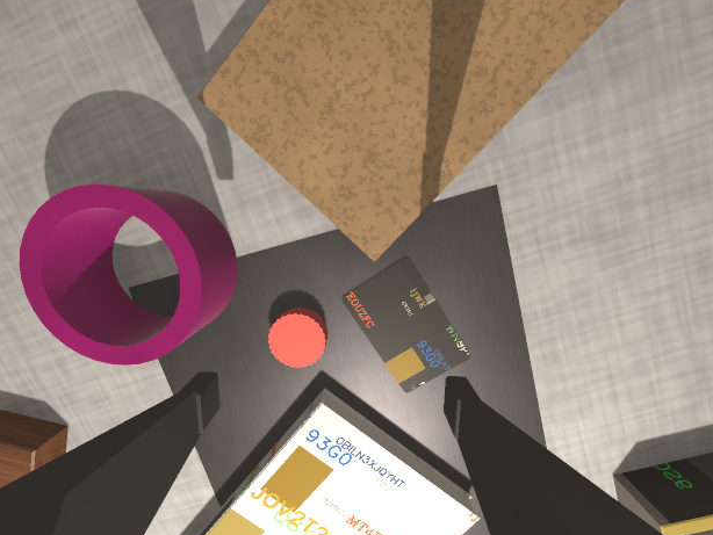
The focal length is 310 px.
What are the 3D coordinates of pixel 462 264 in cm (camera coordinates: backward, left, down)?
(-20.6, -7.1, -0.2)

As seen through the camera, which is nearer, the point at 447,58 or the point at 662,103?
the point at 447,58

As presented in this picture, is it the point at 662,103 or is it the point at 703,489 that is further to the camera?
the point at 703,489

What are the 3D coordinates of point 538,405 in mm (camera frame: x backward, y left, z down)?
(-224, -132, 100)

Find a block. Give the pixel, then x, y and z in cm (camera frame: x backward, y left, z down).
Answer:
(16, 447), at (-21.0, 23.6, 12.5)

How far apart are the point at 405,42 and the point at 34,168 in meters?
0.25

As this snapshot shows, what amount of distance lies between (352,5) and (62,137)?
19.8 cm

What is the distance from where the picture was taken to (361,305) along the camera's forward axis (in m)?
0.21

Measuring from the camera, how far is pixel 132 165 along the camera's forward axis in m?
0.20

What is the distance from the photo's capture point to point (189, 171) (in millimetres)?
198

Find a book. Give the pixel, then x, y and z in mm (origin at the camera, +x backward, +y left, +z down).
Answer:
(340,491), at (-220, 11, 161)

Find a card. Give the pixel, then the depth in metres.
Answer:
(405, 325), 0.214 metres

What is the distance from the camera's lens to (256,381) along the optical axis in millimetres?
225

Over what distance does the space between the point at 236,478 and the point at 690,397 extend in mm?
340

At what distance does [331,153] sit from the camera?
6.84 inches

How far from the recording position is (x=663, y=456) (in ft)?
0.75

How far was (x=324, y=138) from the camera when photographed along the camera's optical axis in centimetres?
17.2

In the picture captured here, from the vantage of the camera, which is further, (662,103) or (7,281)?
(7,281)

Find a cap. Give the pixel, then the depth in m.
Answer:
(297,338), 0.204 m

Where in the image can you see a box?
(393, 88)

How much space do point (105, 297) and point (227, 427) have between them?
0.415 feet

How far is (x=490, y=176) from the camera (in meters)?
0.20
